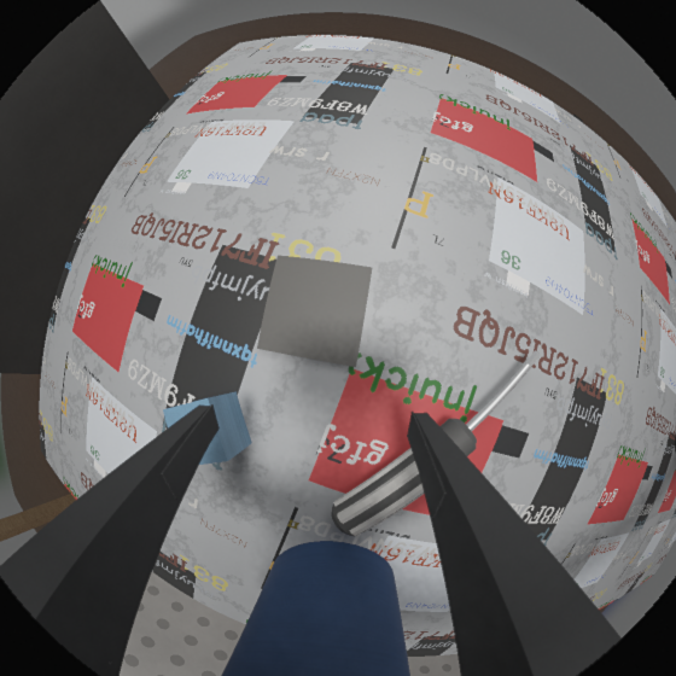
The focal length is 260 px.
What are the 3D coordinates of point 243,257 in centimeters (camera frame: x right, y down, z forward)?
(-5.4, -4.6, 13.5)

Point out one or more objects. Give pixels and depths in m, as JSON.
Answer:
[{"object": "screwdriver", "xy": [404, 472], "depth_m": 0.100}, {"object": "tile", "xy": [315, 309], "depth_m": 0.127}, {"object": "block", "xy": [228, 424], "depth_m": 0.108}]

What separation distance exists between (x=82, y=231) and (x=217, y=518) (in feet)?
0.966

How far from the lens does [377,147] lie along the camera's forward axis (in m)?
0.137

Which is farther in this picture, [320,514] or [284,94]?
[284,94]

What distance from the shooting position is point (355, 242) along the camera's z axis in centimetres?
13.1

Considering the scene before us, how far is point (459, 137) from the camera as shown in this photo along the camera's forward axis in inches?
5.33

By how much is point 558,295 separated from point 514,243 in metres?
0.045

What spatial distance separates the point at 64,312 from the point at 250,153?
229 millimetres

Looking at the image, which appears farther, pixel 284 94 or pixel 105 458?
pixel 284 94

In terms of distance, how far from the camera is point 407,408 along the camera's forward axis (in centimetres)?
12.1

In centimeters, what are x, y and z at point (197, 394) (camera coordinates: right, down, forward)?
(-8.0, 3.2, 12.9)

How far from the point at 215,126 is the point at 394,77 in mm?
168

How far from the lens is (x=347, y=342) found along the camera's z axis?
124 millimetres

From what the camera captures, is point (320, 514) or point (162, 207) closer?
point (320, 514)

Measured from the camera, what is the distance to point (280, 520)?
119mm

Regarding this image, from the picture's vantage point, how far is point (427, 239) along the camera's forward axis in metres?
0.129

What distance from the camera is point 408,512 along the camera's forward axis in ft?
0.378
